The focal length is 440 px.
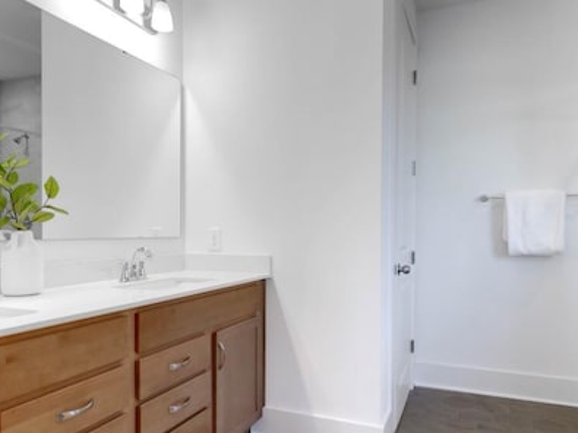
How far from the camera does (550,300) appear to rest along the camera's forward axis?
107 inches

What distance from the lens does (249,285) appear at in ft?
7.00

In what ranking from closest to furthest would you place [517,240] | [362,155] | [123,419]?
[123,419]
[362,155]
[517,240]

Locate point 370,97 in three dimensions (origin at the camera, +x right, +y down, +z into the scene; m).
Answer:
(0.39, -0.55, 2.08)

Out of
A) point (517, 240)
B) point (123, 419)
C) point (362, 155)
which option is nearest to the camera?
point (123, 419)

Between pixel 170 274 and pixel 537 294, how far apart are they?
2271 millimetres

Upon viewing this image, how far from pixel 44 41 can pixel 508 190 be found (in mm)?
2634

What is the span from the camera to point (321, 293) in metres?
2.17

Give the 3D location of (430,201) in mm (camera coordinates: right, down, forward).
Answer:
(995, -102, 3037)

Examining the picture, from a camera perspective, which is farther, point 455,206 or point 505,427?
point 455,206

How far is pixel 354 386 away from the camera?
2.07m

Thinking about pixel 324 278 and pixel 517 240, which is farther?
pixel 517 240

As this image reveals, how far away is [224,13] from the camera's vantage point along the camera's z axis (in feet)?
8.03

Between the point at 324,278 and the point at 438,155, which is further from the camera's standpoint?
the point at 438,155

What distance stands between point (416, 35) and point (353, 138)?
1.40 metres

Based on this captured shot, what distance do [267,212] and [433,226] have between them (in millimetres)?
1338

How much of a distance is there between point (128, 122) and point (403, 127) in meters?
1.47

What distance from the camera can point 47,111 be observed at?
1857 mm

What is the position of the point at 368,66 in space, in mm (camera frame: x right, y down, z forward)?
(376, -699, 2098)

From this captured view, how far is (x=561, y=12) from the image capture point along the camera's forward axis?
2.77m

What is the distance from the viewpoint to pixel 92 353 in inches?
51.4

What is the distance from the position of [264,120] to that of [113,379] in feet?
4.73

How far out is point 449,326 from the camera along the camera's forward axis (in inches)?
116
